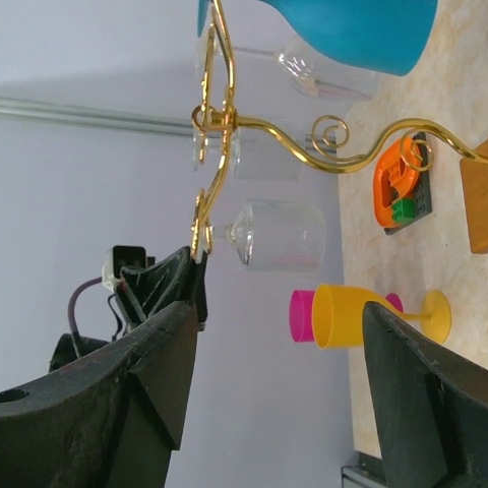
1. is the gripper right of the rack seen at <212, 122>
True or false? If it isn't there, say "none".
true
